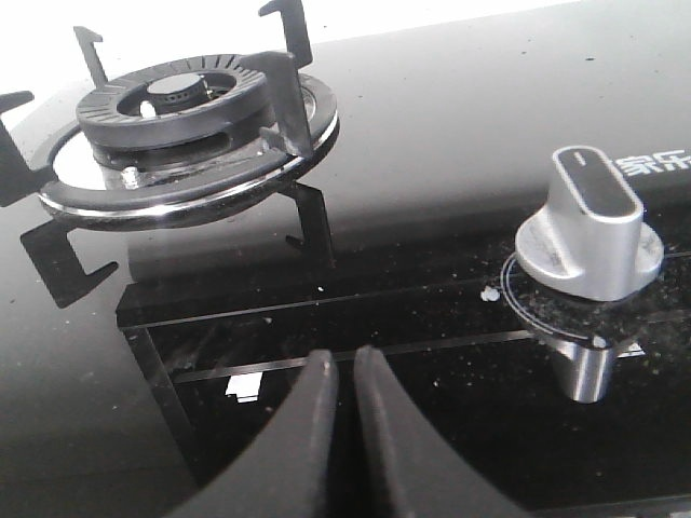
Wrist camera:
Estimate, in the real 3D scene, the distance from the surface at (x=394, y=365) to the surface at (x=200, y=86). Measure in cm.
approx 22.2 centimetres
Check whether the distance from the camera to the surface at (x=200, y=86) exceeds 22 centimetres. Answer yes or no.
yes
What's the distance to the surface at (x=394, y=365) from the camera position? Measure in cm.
Its depth is about 16.7 centimetres.
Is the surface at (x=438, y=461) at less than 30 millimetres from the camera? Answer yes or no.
no
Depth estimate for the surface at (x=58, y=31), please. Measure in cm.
Close to 56.9 centimetres.
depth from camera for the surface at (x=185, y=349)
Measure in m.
Roughly 0.188 metres from the viewpoint.
